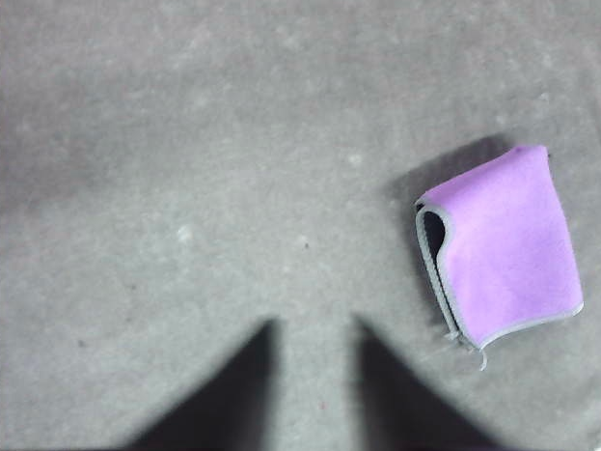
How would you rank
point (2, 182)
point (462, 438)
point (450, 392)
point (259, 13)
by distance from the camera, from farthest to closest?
point (450, 392), point (259, 13), point (2, 182), point (462, 438)

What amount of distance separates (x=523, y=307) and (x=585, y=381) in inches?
4.30

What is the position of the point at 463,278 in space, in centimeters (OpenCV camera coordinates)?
(12.1, 3.9, 32.3)

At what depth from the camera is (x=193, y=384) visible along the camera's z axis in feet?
0.929

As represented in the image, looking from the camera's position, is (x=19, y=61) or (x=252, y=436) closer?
(x=252, y=436)

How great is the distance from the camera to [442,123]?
1.079 feet

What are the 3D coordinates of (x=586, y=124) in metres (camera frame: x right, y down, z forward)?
(0.242, -0.086, 0.365)

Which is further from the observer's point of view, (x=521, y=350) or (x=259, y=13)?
(x=521, y=350)

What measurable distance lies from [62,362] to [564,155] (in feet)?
1.301

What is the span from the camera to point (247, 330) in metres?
0.292

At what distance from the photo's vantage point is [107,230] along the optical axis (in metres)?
0.268

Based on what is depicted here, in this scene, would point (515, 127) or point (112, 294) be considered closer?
point (112, 294)

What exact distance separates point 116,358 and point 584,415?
0.382m

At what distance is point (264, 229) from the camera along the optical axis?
11.57 inches

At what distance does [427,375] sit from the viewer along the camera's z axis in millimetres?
330

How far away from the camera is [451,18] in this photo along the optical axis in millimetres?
329

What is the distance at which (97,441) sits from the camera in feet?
0.881

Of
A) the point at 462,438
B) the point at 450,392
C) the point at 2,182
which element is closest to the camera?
the point at 462,438

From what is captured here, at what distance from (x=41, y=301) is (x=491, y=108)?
338 millimetres

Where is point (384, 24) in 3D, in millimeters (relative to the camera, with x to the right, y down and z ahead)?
(60, -144, 314)

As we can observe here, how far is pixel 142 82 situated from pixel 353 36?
0.146 meters

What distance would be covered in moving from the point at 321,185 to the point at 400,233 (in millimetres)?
70

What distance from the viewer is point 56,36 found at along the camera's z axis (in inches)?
10.19
